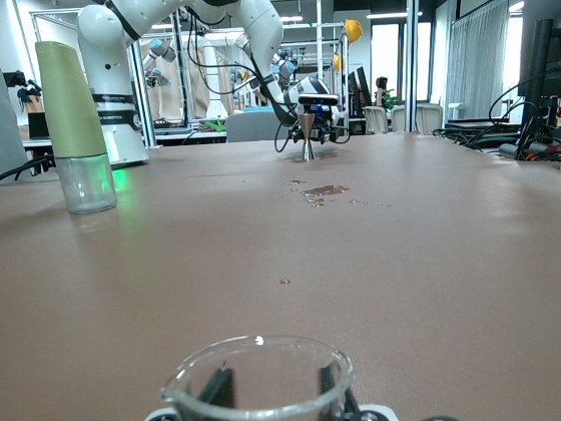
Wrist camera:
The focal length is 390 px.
How far is the cup at column 257, row 400 from the fingertips, broken down into sideways, up-down and forward-back? Left: 1 centimeter / down: 0 centimeters / back: 1 centimeter.
